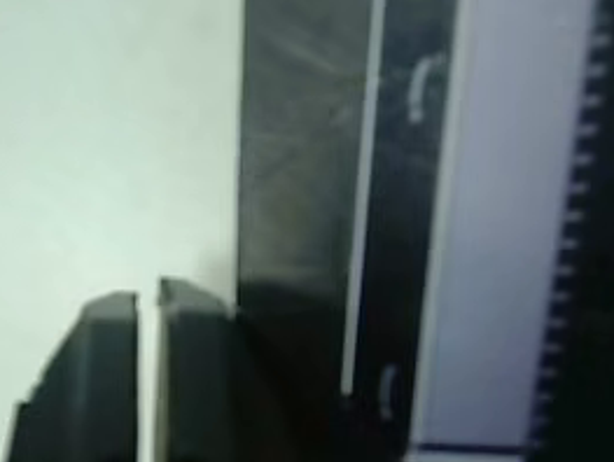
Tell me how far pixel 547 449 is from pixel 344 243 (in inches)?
1.40

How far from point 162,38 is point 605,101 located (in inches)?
2.64

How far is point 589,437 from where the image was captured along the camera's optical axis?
9.0 cm

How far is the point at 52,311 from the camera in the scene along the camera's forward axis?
13.3cm

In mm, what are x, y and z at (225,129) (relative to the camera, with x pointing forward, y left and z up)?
(118, 13, 17)

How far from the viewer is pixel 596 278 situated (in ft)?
0.291

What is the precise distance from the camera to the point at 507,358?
3.56 inches

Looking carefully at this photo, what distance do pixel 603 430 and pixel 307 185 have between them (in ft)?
0.153

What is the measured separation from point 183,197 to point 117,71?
2.5cm

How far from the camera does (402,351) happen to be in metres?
0.092

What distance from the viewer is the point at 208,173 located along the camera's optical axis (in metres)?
0.120

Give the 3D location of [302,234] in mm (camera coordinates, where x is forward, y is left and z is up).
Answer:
(96, 1, 0)

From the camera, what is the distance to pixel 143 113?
0.123 m

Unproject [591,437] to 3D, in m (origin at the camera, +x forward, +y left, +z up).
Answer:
(0.090, -0.034, -0.025)

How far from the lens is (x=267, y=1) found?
9.7 cm

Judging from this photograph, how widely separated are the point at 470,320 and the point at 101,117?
0.073 metres

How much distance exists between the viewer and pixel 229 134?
0.387 ft
